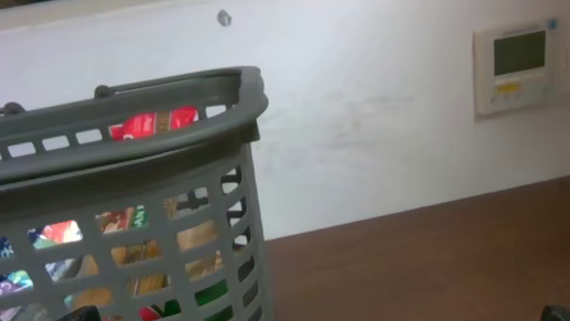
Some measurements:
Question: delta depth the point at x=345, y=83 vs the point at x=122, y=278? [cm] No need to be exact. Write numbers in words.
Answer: thirty-four centimetres

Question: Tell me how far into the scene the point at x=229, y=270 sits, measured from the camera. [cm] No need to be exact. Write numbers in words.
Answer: twenty-seven centimetres

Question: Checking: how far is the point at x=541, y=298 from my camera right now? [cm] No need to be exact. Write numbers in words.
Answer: forty-two centimetres

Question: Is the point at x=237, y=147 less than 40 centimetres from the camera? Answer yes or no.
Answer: yes

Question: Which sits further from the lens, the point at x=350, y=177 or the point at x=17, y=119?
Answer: the point at x=350, y=177

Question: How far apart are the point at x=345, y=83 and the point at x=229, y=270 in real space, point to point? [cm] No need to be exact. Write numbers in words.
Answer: thirty-eight centimetres

